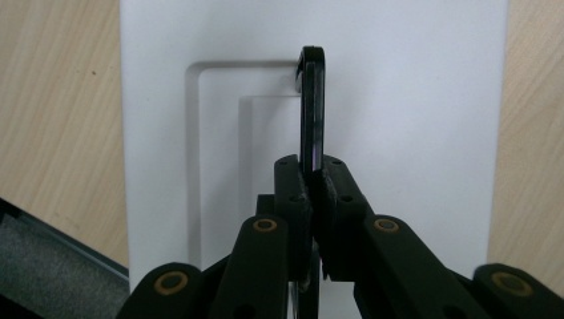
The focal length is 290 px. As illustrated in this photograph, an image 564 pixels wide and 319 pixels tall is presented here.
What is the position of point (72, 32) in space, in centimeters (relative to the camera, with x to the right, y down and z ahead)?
(-13.4, -8.2, 18.4)

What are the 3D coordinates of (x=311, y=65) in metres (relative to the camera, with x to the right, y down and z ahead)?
(0.009, -0.029, 0.090)

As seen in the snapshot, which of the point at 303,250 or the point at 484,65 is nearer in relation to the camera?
the point at 303,250

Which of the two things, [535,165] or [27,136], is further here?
[27,136]

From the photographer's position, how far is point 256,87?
0.510ft

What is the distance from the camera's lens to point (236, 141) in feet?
0.53

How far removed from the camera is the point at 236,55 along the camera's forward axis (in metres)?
0.15

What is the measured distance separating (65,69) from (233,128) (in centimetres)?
12.4

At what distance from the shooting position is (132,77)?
0.512ft

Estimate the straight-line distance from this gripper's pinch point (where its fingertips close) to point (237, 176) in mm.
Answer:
63

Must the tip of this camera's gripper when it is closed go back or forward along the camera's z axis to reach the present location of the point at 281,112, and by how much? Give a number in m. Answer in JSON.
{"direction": "forward", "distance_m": 0.044}

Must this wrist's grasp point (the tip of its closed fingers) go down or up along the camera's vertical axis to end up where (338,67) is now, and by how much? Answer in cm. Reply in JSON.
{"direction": "up", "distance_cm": 5.7}

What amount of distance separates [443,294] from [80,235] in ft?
0.75

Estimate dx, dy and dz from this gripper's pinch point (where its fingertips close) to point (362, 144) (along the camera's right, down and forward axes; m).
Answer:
(0.035, -0.016, 0.048)

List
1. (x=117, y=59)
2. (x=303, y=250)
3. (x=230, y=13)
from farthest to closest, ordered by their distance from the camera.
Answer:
(x=117, y=59) → (x=230, y=13) → (x=303, y=250)

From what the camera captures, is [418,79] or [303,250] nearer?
[303,250]

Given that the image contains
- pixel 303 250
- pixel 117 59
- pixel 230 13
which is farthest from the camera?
pixel 117 59

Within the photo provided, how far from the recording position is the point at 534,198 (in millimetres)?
169

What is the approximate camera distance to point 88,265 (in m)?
1.00

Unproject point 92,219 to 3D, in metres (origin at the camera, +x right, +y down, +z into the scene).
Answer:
(-0.131, 0.042, 0.198)

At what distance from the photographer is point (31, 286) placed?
104.2cm

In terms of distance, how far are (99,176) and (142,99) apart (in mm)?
75

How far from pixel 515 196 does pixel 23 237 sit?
4.504ft

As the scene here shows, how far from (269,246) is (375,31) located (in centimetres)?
13.3

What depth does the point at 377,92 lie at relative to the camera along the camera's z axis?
157 millimetres

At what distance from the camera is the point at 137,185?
0.535ft

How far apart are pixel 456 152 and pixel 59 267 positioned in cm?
129.6
